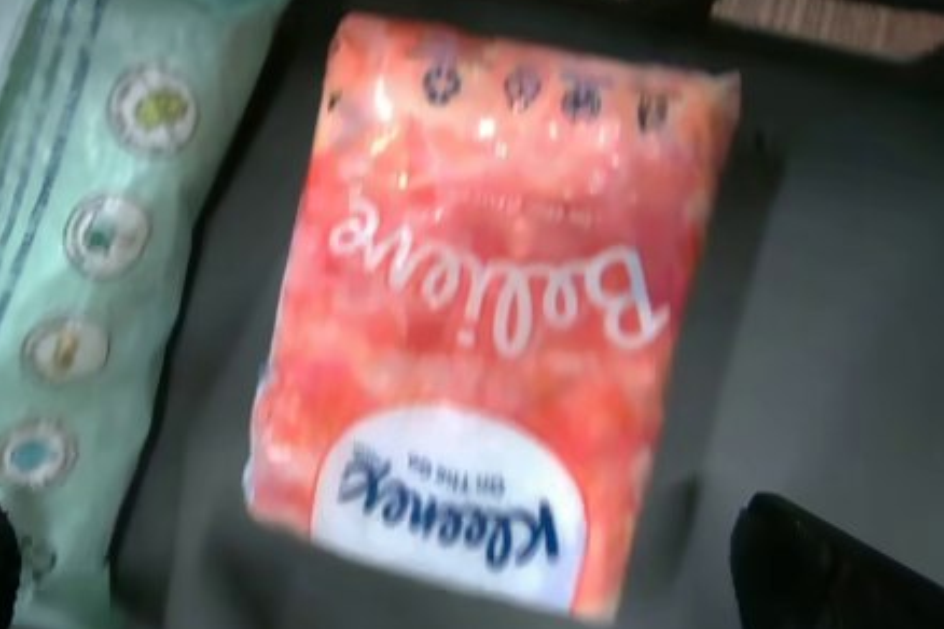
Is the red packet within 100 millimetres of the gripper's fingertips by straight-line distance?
Yes.
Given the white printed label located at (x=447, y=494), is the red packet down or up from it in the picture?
Up.
